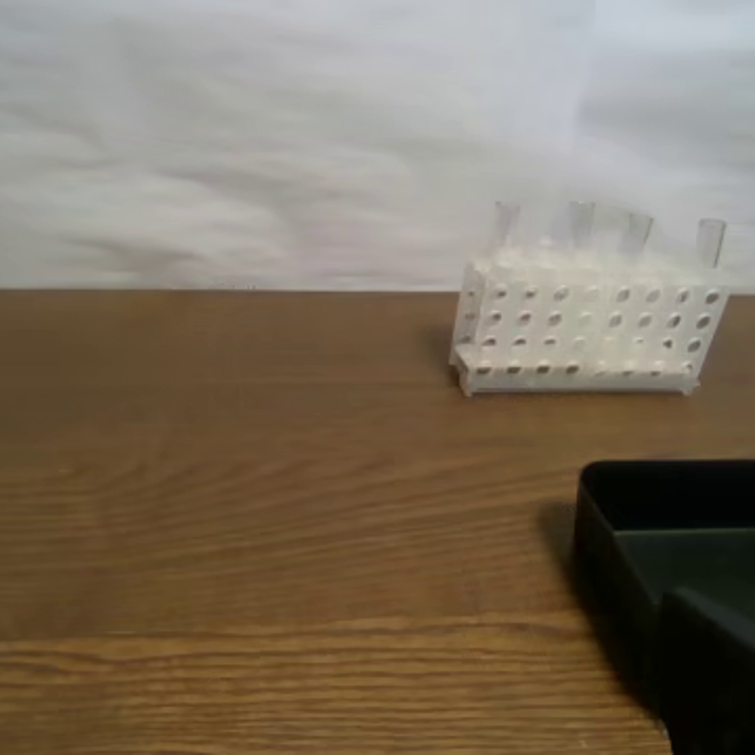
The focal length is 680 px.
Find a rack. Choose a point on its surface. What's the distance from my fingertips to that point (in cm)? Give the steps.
Where the fingertips would meet: at (315, 630), depth ≈ 9.7 cm
Rack: at (588, 326), depth ≈ 46.4 cm
Ahead = object depth - fingertip depth = 46.4 - 9.7 = 36.7 cm
Right of the fingertips ≈ 18.7 cm
Down from the fingertips ≈ -7.2 cm
Total distance = √(ahead² + right² + down²) = √(36.7² + 18.7² + (-7.2)²) = 41.8 cm
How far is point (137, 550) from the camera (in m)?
0.343
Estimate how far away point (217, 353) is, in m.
0.520
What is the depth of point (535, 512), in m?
0.381
